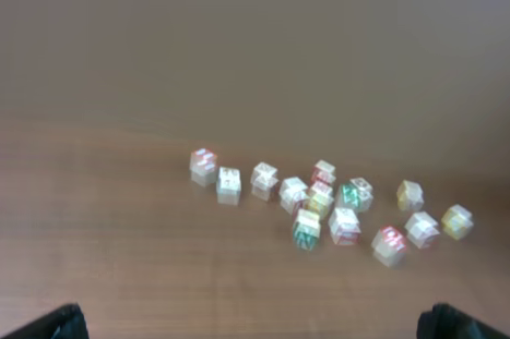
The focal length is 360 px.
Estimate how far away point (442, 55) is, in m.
0.622
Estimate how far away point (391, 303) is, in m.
0.441
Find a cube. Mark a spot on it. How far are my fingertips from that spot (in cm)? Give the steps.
Where the fingertips would meet: at (255, 322), depth ≈ 9.5 cm
Cube: at (422, 225), depth ≈ 54.7 cm
Ahead = object depth − fingertip depth = 54.7 − 9.5 = 45.2 cm
Right of the fingertips ≈ 25.3 cm
Down from the fingertips ≈ 1.0 cm
Straight-line distance = √(ahead² + right² + down²) = √(45.2² + 25.3² + 1.0²) = 51.8 cm
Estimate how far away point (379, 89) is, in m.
0.647
